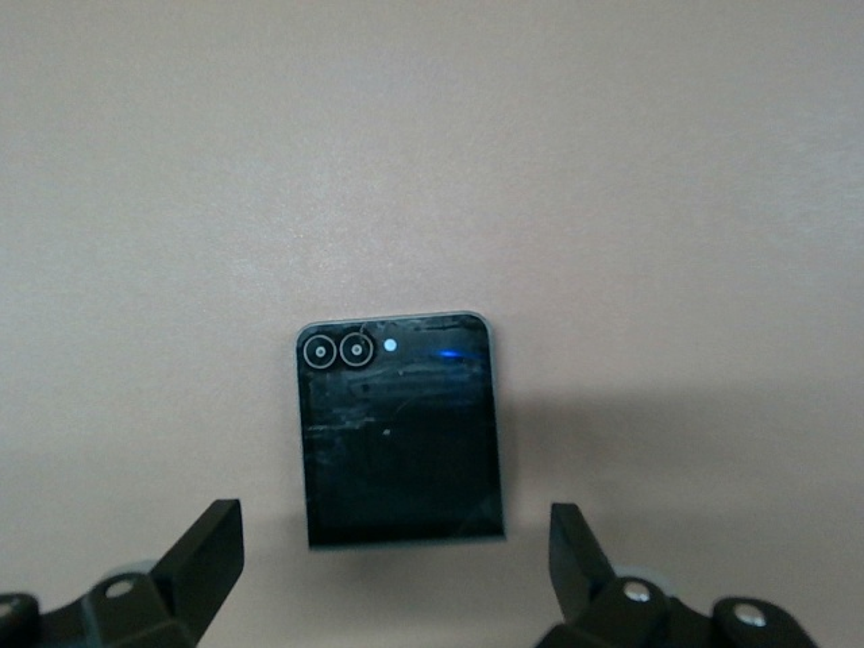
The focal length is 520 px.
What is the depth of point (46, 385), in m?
0.211
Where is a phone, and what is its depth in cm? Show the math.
Position in the image: (397, 390)
Endpoints: (392, 317), (406, 540)
Size in the image = √((406 − 392)² + (540 − 317)²) = 223 px
Real size ≈ 8.2 cm
Depth = focal length × real size / size in the image = 520 × 8.2 / 223 = 19.1 cm
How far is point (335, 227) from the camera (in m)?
0.205
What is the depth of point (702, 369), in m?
0.197
